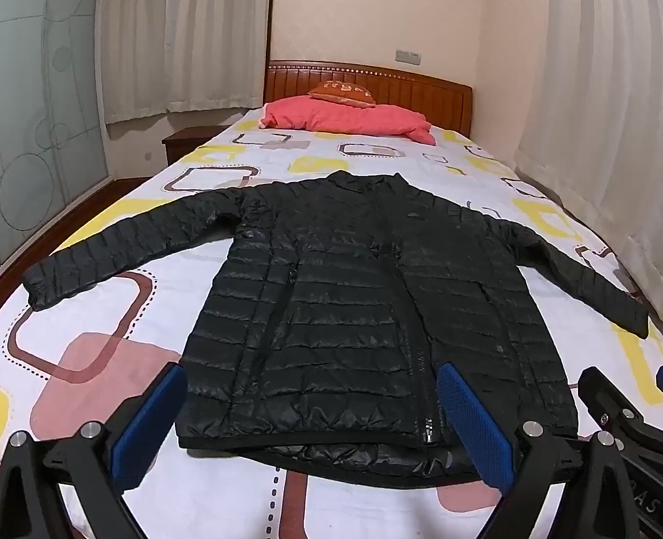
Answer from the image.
For this image, determine the depth of point x=134, y=152. Round it.
=> Approximately 6 ft.
does point x=367, y=480 sit closer to the lens than point x=486, y=426 does
Answer yes or no.
=> no
What depth would a depth sensor at the camera report for point x=204, y=333? Round it.
=> I'd say 1 ft.
what is distance of point x=164, y=135 to the camera
Round it.
=> 6 ft or so.
Depth estimate for point x=112, y=190, please. Round it.
=> It's about 6 ft away.
How far from the camera would you say point x=245, y=113 is? Round it.
=> 6 ft or so.
